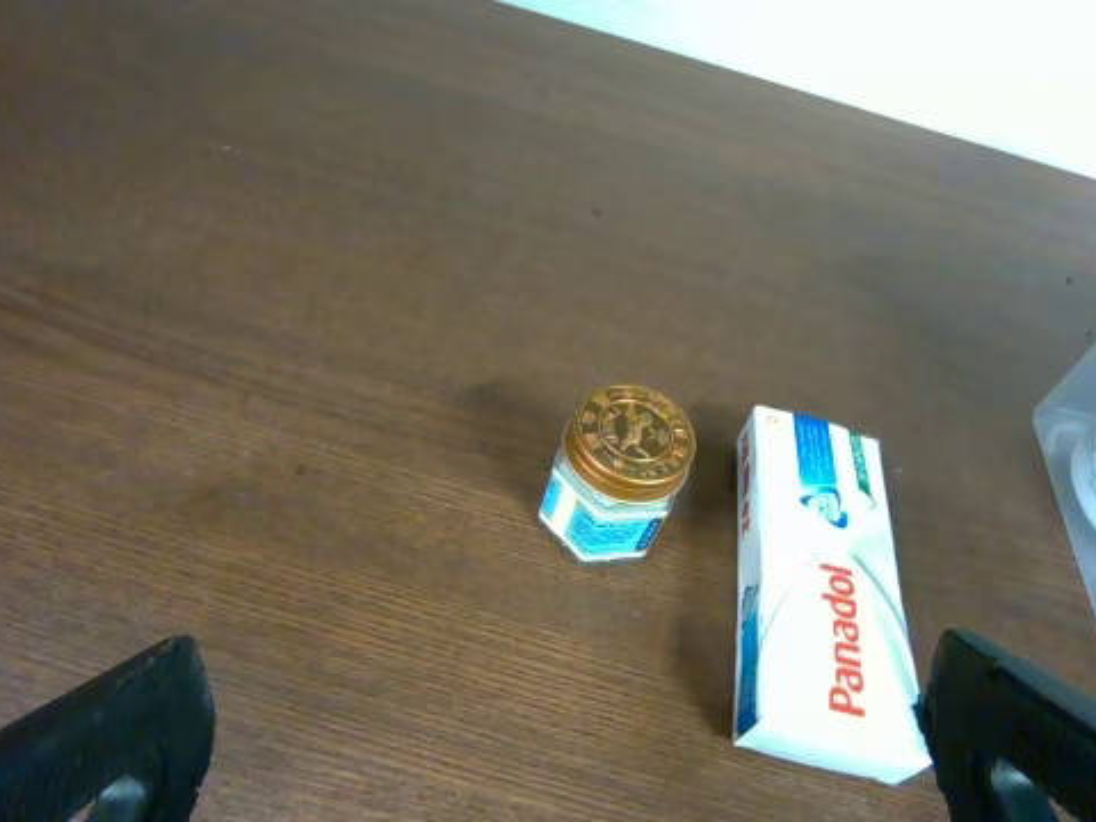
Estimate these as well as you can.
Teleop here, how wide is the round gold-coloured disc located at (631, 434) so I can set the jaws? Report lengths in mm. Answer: 37
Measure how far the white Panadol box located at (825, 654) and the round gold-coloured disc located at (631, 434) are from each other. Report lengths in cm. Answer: 8.6
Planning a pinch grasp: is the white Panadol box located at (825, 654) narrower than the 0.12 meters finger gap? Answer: Yes
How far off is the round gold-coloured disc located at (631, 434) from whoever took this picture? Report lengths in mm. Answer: 224
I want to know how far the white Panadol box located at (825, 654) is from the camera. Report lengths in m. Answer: 0.217
